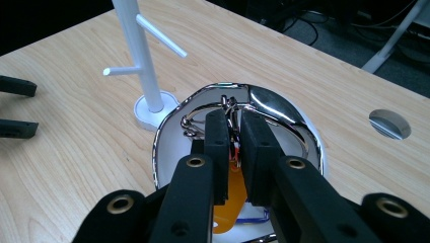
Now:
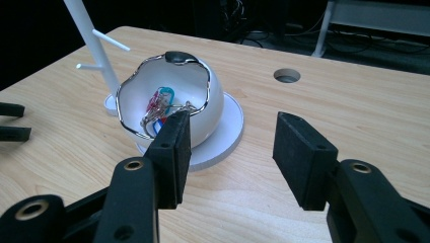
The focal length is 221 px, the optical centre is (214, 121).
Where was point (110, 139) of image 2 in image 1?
[133, 166]
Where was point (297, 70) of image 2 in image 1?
[404, 118]
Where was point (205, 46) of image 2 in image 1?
[275, 43]
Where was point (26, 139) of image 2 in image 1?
[31, 136]
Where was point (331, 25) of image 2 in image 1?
[410, 25]
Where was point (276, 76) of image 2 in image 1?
[369, 117]
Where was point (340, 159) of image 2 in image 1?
out of view
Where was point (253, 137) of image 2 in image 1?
hidden
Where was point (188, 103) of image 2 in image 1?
hidden
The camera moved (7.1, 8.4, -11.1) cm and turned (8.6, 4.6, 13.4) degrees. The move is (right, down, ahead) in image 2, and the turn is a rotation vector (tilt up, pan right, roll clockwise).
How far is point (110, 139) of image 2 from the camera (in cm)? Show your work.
Match in image 1: (133, 166)
Lens distortion: small
Without the rotation = (133, 166) rotated by (-8.6, -4.6, -13.4) degrees = (126, 225)
Parallax in y = 225 − 139 = 86 px
Pixels from centre = 225 − 121 = 104 px
Depth = (focal length × move down − pixels from centre × move ahead) / parallax = (221 × 8.4 − 104 × (-11.1)) / 86 = (1856.4 − (-1154.4)) / 86 = 3010.8 / 86 = 35.0 cm
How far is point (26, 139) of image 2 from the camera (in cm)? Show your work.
Match in image 1: (31, 136)
Lens distortion: small
Without the rotation = (31, 136) rotated by (-8.6, -4.6, -13.4) degrees = (5, 222)
Parallax in y = 222 − 139 = 83 px
Pixels from centre = 222 − 121 = 101 px
Depth = (focal length × move down − pixels from centre × move ahead) / parallax = (221 × 8.4 − 101 × (-11.1)) / 83 = (1856.4 − (-1121.1)) / 83 = 2977.5 / 83 = 35.9 cm
